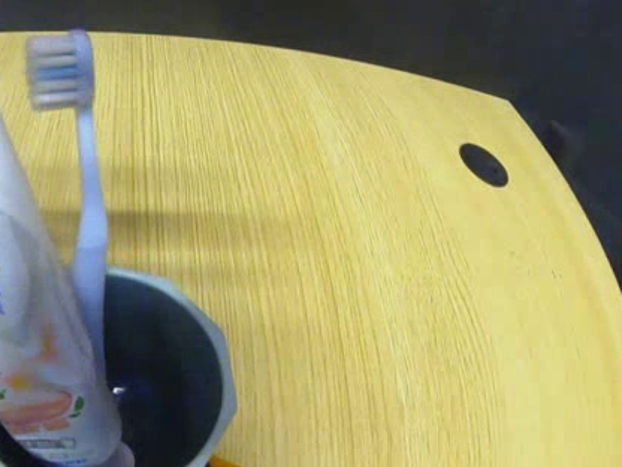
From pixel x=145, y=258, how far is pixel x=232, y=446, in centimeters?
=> 12.3
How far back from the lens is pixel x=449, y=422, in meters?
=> 0.267
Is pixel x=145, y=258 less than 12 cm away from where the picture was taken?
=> nope
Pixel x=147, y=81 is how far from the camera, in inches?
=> 13.2
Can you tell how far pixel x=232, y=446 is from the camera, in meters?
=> 0.210
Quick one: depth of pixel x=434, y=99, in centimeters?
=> 46.8
